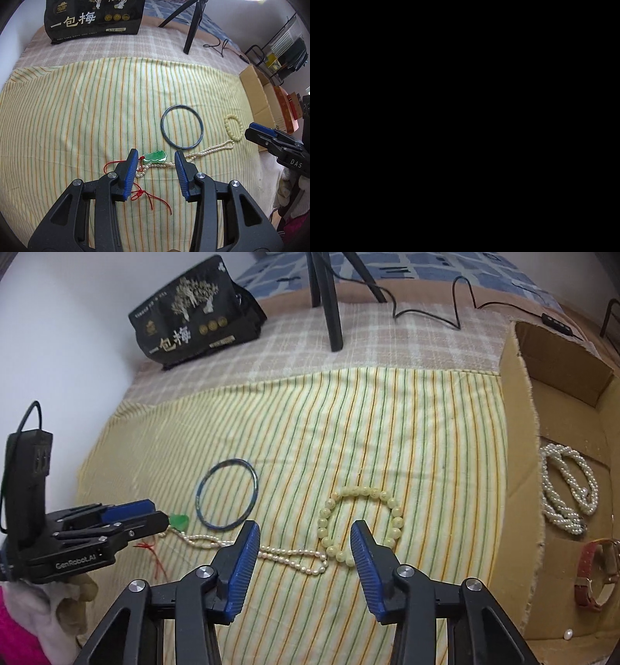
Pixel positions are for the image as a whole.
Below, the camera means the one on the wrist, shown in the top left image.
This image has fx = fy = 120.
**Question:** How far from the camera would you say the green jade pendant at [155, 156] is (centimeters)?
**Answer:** 14.6 centimeters

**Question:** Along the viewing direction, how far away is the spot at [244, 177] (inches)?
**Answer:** 6.8 inches

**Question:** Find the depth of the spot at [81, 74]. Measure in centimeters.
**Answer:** 15.3 centimeters

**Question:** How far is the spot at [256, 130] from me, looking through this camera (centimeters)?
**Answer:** 12.1 centimeters

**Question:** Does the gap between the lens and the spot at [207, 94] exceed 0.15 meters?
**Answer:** yes

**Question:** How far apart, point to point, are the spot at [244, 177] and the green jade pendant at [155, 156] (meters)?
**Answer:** 0.196 meters

